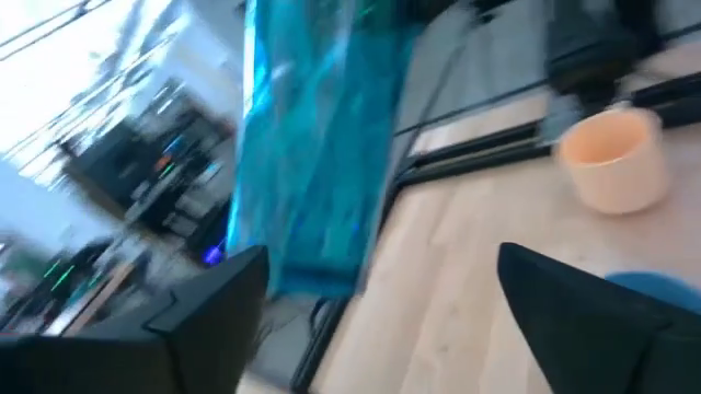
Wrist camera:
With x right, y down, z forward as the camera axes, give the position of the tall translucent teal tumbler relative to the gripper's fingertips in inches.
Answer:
(-0.9, -3.5, 1.9)
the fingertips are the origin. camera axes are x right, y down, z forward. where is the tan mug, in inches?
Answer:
(11.1, -3.1, 11.4)
